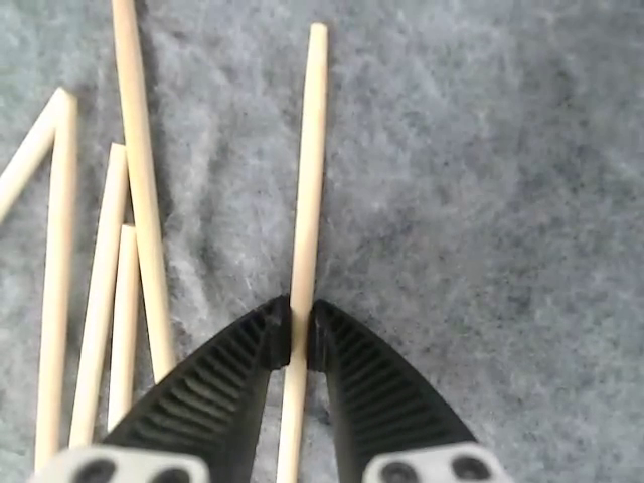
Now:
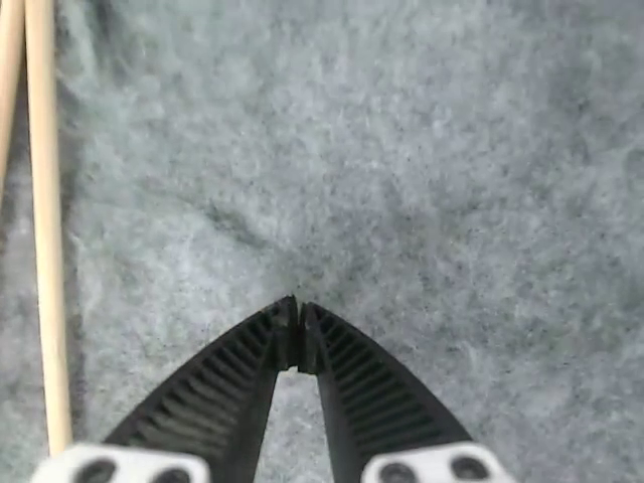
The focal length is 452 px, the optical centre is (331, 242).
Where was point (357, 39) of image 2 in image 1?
[445, 242]
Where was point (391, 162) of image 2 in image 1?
[496, 349]
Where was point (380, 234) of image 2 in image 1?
[494, 419]
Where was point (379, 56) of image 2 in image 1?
[469, 254]
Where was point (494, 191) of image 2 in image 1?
[608, 365]
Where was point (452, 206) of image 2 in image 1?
[565, 384]
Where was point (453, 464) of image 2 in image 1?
on the gripper
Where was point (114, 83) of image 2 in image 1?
[221, 310]
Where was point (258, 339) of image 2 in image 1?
on the gripper
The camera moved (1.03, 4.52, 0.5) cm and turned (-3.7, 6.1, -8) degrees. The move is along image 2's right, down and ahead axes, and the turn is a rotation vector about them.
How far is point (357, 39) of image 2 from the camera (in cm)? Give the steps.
Match in image 1: (445, 242)
Lens distortion: small
With the camera's turn undone = (445, 242) rotated by (3.7, -6.1, 8) degrees = (396, 225)
Parallax in y = 225 − 39 = 186 px
Pixels from centre = 225 − 242 = -17 px
Depth = (focal length × move down − pixels from centre × move ahead) ÷ parallax = (452 × 4.52 − (-17) × 0.5) ÷ 186 = (2043.04 − (-8.5)) ÷ 186 = 2051.54 ÷ 186 = 11.0 cm
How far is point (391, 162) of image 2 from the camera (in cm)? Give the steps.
Match in image 1: (496, 349)
Lens distortion: small
With the camera's turn undone = (496, 349) rotated by (3.7, -6.1, 8) degrees = (428, 333)
Parallax in y = 333 − 162 = 171 px
Pixels from centre = 333 − 242 = 91 px
Depth = (focal length × move down − pixels from centre × move ahead) ÷ parallax = (452 × 4.52 − 91 × 0.5) ÷ 171 = (2043.04 − 45.5) ÷ 171 = 1997.54 ÷ 171 = 11.7 cm
